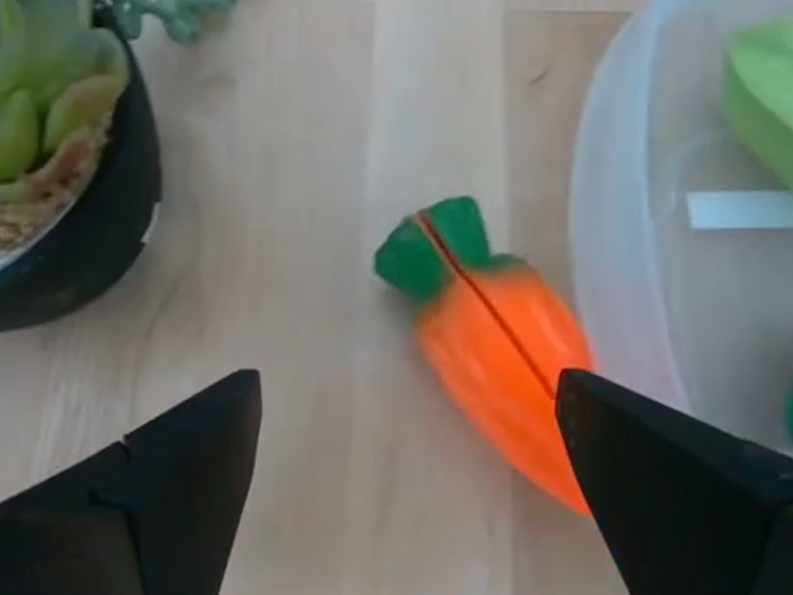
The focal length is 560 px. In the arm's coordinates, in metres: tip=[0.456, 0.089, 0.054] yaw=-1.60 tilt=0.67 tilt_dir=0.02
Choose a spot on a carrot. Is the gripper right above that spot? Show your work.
Carrot: pixel (499, 374)
Where the gripper would land: (406, 427)
Error right in the image: about 0.021 m
Error up in the image: about 0.009 m
Image right, in the arm's axes = (cos(yaw), sin(yaw)) = (cos(-1.60), sin(-1.60)) = (-0.029, -1.000)
Image up, in the arm's axes = (-sin(yaw), cos(yaw)) = (1.000, -0.029)
Move = error right * image right + error up * image up = 0.021 * (-0.029, -1.000) + 0.009 * (1.000, -0.029) = (0.008, -0.021) m
New position = tip + move = (0.456, 0.089) + (0.008, -0.021) = (0.464, 0.068) m
Distance to move = sqrt(0.008^2 + (-0.021)^2) = 0.022 m
Lined up (within 0.02 m)? 0.022 >= 0.02, so no
